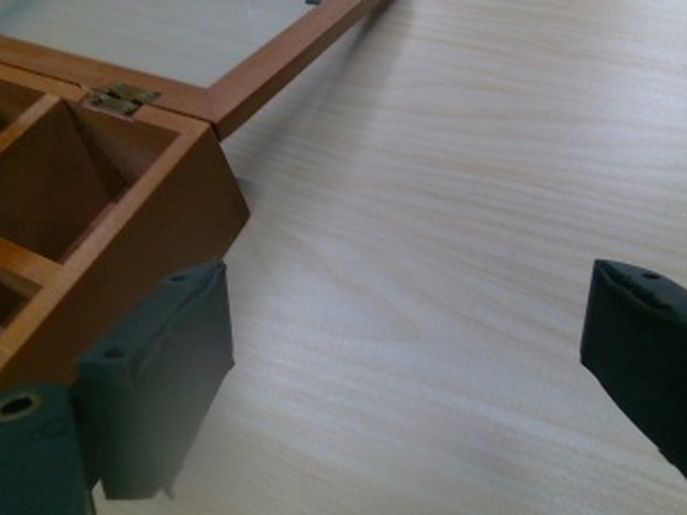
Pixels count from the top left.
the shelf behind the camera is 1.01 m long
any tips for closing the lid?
swing it gently, minding the clear panel
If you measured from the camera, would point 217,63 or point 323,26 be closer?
point 323,26
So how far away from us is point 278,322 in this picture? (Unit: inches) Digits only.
7
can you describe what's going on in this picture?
a brown wooden box with compartments sits open at the left, its clear-paneled lid swung back on a hinge. it's on a pale wood-grain surface, and dark gripper fingers show at the left and right edges with nothing held between them.
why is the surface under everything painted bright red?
it isn't red, it's a pale, light wood-grain surface.
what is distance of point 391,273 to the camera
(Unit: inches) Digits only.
7
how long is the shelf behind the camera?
1.01 m
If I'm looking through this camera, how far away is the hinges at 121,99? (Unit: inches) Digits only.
7
